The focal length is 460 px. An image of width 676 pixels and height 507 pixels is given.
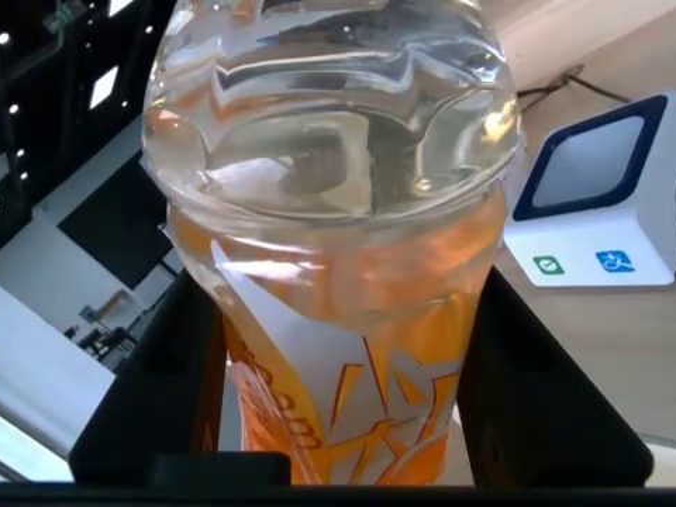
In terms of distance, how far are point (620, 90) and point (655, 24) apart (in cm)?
11.6

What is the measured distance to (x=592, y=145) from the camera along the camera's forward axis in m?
0.339

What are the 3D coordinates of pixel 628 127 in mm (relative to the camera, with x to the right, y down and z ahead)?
(192, -84, 323)

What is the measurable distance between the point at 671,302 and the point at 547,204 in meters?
0.094

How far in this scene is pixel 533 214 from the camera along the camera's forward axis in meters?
0.340

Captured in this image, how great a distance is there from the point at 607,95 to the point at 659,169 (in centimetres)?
26.9

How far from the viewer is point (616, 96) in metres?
0.497

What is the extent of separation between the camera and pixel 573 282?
335mm

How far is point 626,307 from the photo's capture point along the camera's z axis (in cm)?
30.4

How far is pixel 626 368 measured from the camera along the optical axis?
0.276m

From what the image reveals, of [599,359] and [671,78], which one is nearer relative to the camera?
[599,359]

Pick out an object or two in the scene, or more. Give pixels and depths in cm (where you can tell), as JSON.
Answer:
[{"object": "scanner", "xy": [611, 190], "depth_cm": 29.6}, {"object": "bottle", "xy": [330, 282]}]

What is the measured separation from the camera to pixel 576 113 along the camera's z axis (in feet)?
1.763

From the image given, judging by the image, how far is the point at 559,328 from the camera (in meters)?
0.329

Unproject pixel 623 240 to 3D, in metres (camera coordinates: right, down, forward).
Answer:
(0.167, -0.008, 0.287)

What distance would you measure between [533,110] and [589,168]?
13.04 inches
